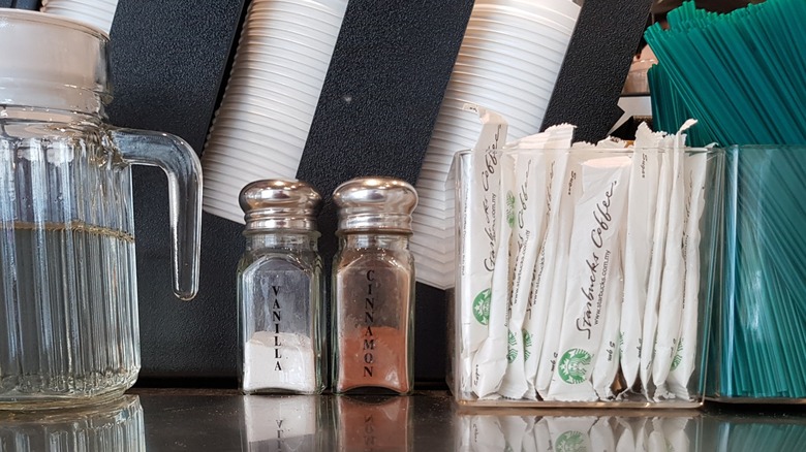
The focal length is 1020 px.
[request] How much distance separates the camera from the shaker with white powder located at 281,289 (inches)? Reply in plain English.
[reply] The camera sees the shaker with white powder located at 281,289 at a depth of 19.4in.
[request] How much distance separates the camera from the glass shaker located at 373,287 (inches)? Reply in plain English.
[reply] The camera sees the glass shaker located at 373,287 at a depth of 19.4in.
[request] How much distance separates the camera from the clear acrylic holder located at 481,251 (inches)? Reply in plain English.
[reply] The camera sees the clear acrylic holder located at 481,251 at a depth of 18.1in.
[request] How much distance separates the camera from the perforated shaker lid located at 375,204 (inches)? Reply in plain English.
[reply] The camera sees the perforated shaker lid located at 375,204 at a depth of 19.2in.
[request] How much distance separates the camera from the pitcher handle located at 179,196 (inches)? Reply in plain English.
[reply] The camera sees the pitcher handle located at 179,196 at a depth of 19.2in.
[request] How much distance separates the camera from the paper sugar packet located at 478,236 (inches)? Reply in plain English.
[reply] The camera sees the paper sugar packet located at 478,236 at a depth of 18.2in.
